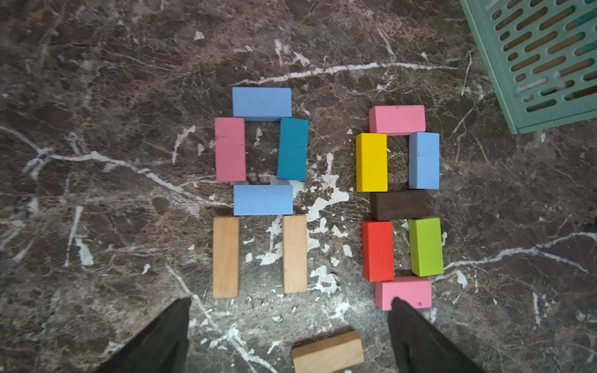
Q: Please tell me the depth of the spot at (512, 134) as seen from the camera. Give it in cm.
A: 29.2 centimetres
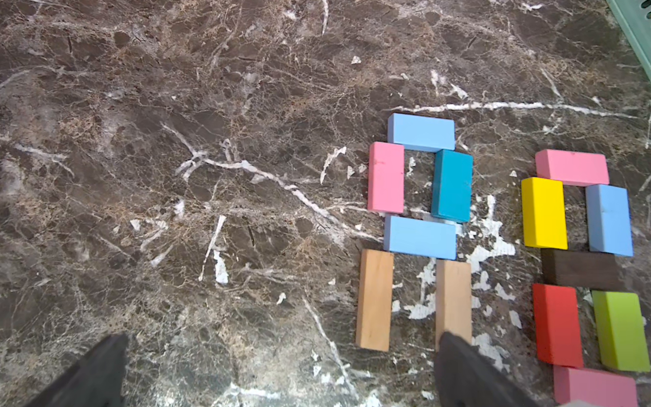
Q: Please tell me the depth of the spot at (426, 245) as seen from the camera. Give it in cm.
A: 30.9 centimetres
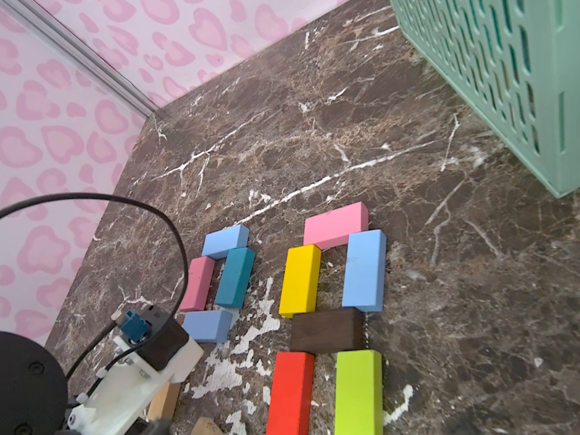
Q: Please tell me the depth of the spot at (328, 332) as seen from the camera. Give it in cm.
A: 25.6 centimetres
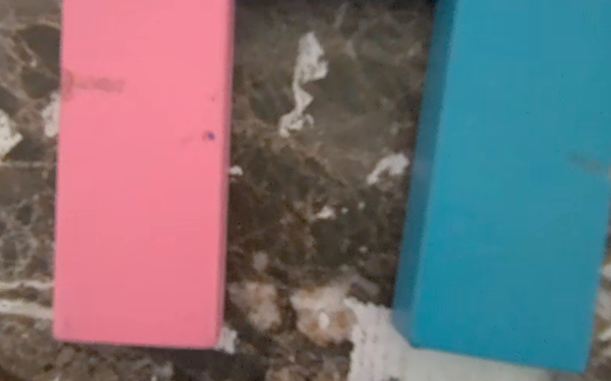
Q: Please tell me the depth of the spot at (504, 138) as seen from the camera. Give it in cm.
A: 9.2 centimetres
